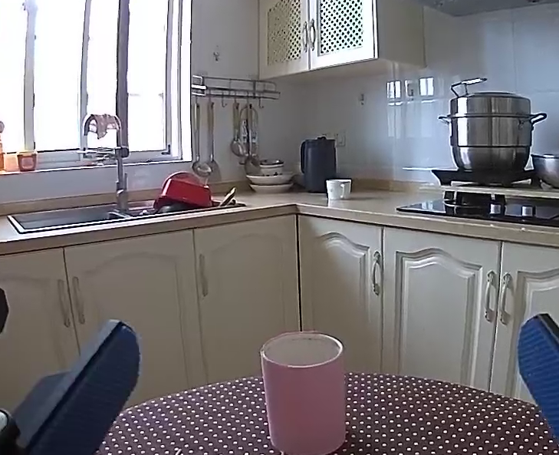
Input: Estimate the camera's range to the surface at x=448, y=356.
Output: The distance between the lens and the surface at x=448, y=356 is 1.33 metres.
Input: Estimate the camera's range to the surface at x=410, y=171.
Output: The distance between the lens and the surface at x=410, y=171 is 2.06 metres.
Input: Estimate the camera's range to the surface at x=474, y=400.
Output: The distance between the lens and the surface at x=474, y=400 is 0.51 metres.
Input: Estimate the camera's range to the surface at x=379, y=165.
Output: The distance between the lens and the surface at x=379, y=165 is 2.20 metres.
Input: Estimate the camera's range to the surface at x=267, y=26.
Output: The distance between the lens and the surface at x=267, y=26 is 2.22 metres.
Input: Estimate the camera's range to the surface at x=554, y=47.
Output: The distance between the lens and the surface at x=554, y=47 is 1.42 metres.
